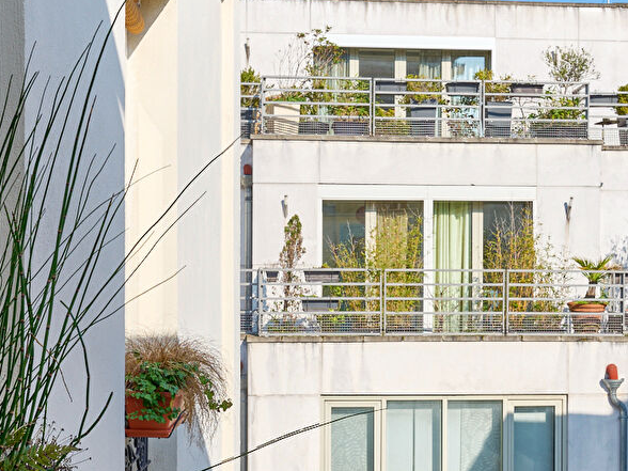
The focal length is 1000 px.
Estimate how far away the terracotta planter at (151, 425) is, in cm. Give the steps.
Opposite edges: (125, 410), (182, 410)
Physical size ≈ 17.8 cm
Size in pixels = 182 - 125 = 57 px
Depth = focal length * physical size / size in pixels = 1000 * 17.8 / 57 = 312.3 cm
